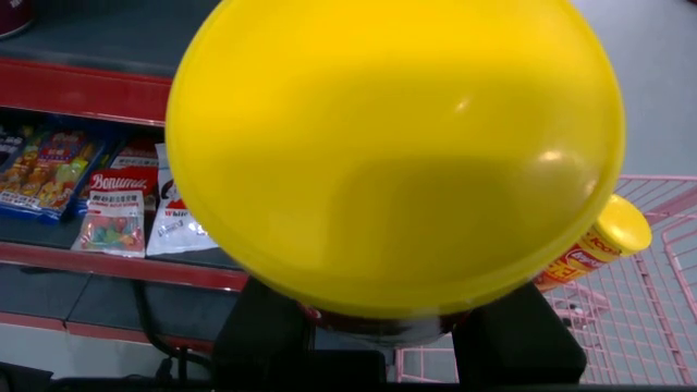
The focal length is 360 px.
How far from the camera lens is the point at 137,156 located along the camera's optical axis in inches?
28.10

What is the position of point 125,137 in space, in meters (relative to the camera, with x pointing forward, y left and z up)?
(0.751, 0.462, 0.129)

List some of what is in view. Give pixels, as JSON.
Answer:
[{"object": "cart", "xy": [653, 299]}]

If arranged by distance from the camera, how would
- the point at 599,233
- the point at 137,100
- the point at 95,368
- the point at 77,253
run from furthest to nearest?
the point at 95,368, the point at 77,253, the point at 599,233, the point at 137,100

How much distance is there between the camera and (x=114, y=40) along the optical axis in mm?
292

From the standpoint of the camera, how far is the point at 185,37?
0.302 meters

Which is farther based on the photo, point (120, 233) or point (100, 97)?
point (120, 233)

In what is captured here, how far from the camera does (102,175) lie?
67.2 cm

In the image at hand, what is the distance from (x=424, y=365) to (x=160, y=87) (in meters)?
0.952

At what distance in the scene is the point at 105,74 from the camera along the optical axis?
10.81 inches

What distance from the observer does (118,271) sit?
0.648 m

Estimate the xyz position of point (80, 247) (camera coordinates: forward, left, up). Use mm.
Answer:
(631, 468, -86)

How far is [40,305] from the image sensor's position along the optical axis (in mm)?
964

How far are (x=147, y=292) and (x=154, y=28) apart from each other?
886mm

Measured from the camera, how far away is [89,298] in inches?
38.52

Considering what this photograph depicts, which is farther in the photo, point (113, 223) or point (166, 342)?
point (166, 342)

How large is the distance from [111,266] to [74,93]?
462mm

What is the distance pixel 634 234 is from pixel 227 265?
0.579 metres
